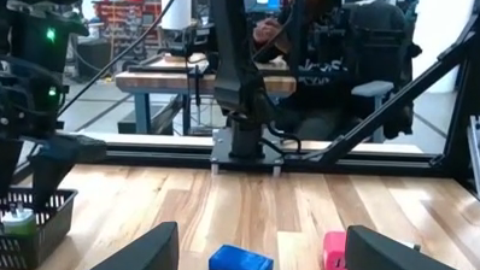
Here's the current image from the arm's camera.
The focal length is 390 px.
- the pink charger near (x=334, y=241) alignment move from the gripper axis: right: 10.0 cm and down: 15.0 cm
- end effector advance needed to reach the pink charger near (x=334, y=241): 27.6 cm
